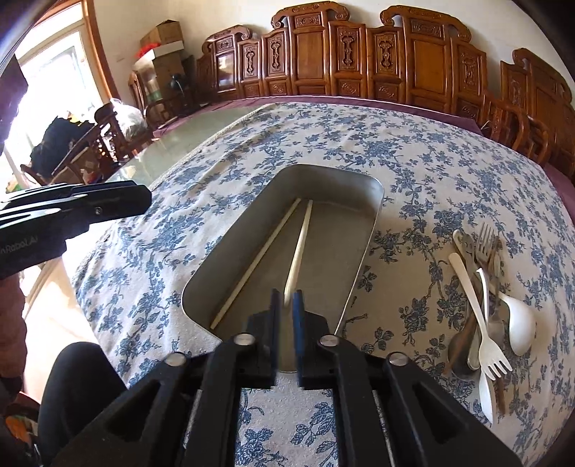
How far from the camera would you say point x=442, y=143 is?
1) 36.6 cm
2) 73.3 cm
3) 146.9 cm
1) 36.6 cm
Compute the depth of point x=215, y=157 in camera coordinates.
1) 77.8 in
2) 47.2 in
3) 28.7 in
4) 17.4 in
4) 17.4 in
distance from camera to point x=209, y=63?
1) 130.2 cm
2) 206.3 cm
1) 130.2 cm
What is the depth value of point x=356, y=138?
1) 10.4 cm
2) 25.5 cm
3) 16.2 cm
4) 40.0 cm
4) 40.0 cm
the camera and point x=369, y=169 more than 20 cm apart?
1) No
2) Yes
2) Yes
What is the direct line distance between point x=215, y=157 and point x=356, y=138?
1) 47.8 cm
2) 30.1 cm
2) 30.1 cm
